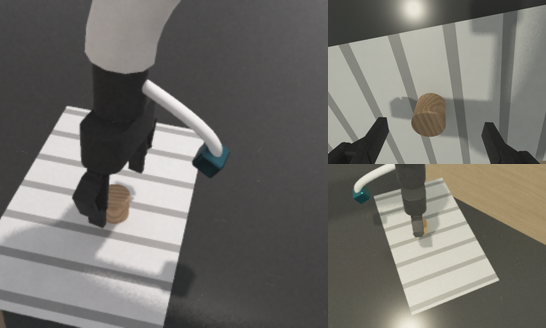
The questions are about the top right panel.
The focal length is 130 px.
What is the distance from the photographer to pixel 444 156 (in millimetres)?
229

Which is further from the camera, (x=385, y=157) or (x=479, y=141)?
(x=385, y=157)

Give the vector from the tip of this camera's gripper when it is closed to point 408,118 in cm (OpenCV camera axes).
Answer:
(-4.0, 0.7, 5.8)

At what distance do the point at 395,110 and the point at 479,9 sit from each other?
0.159 meters

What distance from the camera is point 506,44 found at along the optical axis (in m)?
0.139

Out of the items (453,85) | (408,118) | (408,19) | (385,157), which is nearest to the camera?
(408,19)

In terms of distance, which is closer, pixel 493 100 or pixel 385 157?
pixel 493 100

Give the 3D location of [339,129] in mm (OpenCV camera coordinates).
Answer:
(-155, 75, 211)

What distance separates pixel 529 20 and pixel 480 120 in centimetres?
13.1

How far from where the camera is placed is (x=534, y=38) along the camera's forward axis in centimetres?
13.5

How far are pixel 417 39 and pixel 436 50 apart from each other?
0.078 ft

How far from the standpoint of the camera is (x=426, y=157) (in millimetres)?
233

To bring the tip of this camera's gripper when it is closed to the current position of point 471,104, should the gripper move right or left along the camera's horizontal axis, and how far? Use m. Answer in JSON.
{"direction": "right", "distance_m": 0.048}

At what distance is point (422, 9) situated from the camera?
13.0 cm

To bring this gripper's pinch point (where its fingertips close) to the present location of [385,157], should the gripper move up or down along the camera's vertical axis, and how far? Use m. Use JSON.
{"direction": "down", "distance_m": 0.089}

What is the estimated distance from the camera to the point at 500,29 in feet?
0.436

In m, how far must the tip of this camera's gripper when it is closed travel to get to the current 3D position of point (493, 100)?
0.086

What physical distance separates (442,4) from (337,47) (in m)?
0.126

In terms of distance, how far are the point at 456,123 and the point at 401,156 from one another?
0.403 ft

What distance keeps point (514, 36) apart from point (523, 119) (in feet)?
0.382

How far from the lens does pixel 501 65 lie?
0.491 ft

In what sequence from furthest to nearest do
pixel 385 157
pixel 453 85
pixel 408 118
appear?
pixel 385 157
pixel 408 118
pixel 453 85

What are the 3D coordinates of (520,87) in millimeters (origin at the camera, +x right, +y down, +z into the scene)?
(102, 6, 161)

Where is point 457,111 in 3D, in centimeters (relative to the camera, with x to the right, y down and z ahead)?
(2.8, 4.1, 18.3)

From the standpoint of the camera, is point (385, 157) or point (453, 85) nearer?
point (453, 85)

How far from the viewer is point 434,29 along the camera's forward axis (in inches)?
5.36

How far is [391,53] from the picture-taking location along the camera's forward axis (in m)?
0.150
